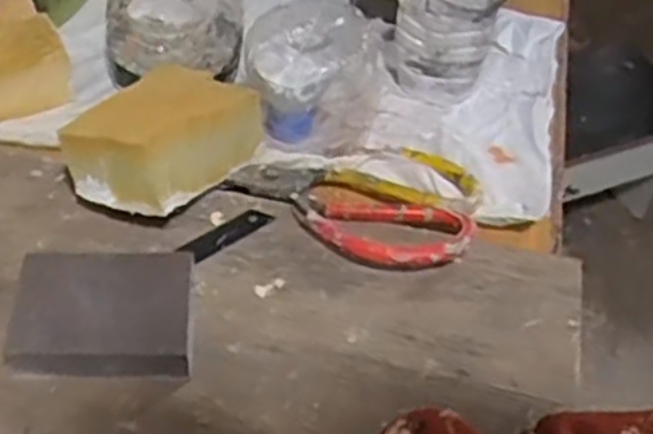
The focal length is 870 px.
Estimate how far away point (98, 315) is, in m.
0.474
